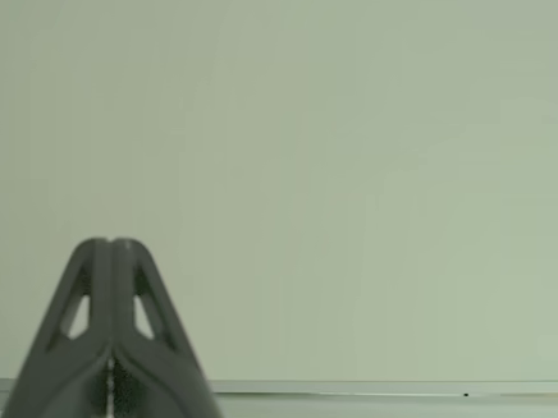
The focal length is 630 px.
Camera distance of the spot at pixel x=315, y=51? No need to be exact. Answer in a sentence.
From the lens, the spot at pixel x=315, y=51 is about 667 mm away.
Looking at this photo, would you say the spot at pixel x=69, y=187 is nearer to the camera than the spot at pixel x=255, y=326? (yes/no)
yes
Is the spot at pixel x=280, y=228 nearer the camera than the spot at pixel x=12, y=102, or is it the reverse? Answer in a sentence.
Comparing how far the spot at pixel x=280, y=228 and the spot at pixel x=12, y=102 are from the camera, the nearer is the spot at pixel x=12, y=102.
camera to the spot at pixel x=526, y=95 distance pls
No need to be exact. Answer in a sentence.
The camera sees the spot at pixel x=526, y=95 at a depth of 722 mm.
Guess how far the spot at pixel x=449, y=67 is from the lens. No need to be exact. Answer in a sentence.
The depth of the spot at pixel x=449, y=67 is 694 mm.
